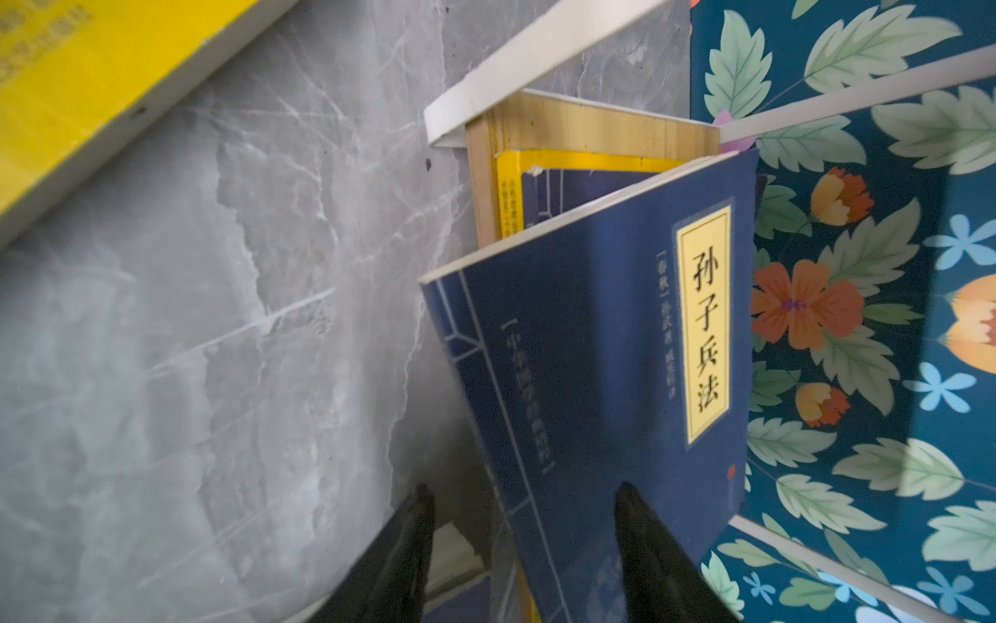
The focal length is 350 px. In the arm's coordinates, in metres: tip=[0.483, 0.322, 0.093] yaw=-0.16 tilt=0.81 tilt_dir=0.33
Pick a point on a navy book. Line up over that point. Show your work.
Navy book: pixel (582, 351)
Going straight down, the gripper lands at: (516, 500)
Offset right in the picture ≈ 0.026 m
Offset up in the picture ≈ 0.035 m
Picture right, in the arm's axes = (cos(yaw), sin(yaw)) = (cos(-0.16), sin(-0.16)) = (0.987, -0.159)
Picture up, in the arm's axes = (-sin(yaw), cos(yaw)) = (0.159, 0.987)
Move = offset right × picture right + offset up × picture up = 0.026 × (0.987, -0.159) + 0.035 × (0.159, 0.987) = (0.031, 0.030) m
New position = tip + move = (0.483, 0.322) + (0.031, 0.030) = (0.514, 0.352) m
Length of the move = √(0.031² + 0.030²) = 0.043 m
Lined up already (within 0.02 m)? 0.043 ≥ 0.02, so no
